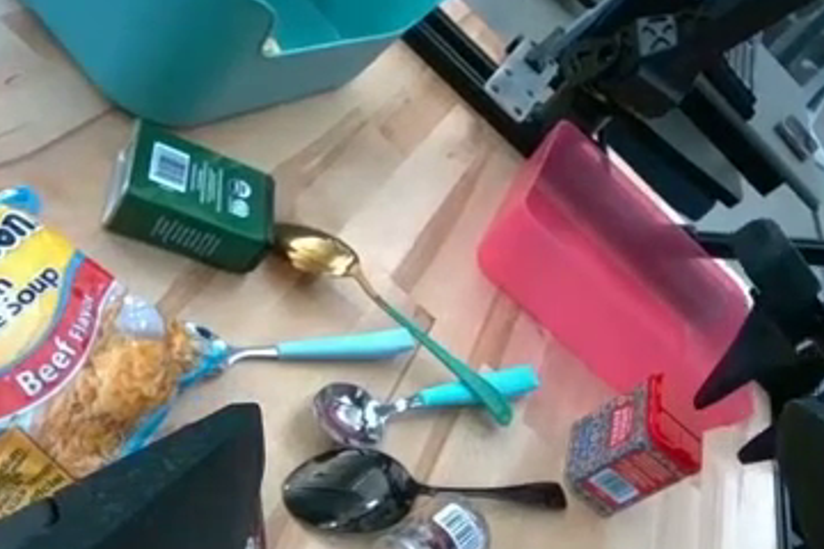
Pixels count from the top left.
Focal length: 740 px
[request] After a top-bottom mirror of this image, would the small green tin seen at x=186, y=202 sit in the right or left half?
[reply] left
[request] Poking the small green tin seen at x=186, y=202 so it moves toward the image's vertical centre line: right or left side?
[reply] left
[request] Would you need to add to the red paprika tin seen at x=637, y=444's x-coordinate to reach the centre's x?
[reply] no
